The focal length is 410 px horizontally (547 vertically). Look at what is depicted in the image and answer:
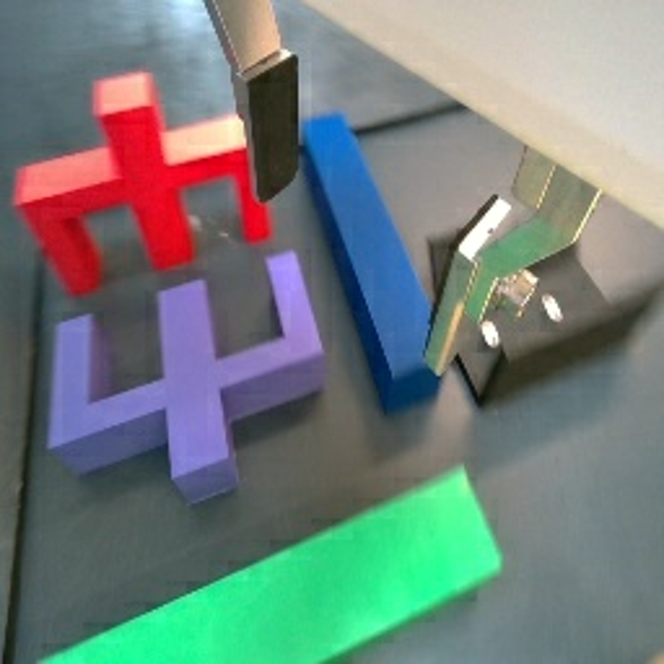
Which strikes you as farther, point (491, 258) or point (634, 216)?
point (634, 216)

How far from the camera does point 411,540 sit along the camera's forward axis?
0.188 meters

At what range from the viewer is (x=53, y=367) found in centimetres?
27.6

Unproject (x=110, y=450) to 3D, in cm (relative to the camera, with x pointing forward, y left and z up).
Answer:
(23.6, 12.5, -5.1)

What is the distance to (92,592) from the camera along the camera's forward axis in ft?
0.697

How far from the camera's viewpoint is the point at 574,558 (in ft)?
0.715

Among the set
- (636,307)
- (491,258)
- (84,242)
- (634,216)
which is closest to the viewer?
(491,258)

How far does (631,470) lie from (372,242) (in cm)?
18.9

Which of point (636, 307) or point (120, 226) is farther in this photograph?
point (120, 226)

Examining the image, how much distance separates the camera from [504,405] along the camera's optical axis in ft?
0.853

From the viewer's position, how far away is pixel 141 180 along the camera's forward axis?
0.878 feet

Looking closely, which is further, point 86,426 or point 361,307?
point 361,307

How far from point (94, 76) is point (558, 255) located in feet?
1.267

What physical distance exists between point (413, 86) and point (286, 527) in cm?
32.7

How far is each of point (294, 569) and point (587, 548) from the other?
16.2 centimetres

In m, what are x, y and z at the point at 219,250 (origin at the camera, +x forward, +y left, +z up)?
(0.325, 0.084, 0.051)

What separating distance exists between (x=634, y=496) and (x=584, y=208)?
0.682 feet

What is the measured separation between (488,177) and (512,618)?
0.271 meters

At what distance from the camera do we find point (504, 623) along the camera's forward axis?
20.4 cm

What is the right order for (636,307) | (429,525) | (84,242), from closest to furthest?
(429,525)
(636,307)
(84,242)

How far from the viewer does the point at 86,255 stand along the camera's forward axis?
0.982ft

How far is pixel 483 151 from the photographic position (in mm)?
379

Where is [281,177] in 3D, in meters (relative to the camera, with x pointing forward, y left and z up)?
(0.155, 0.016, 0.045)
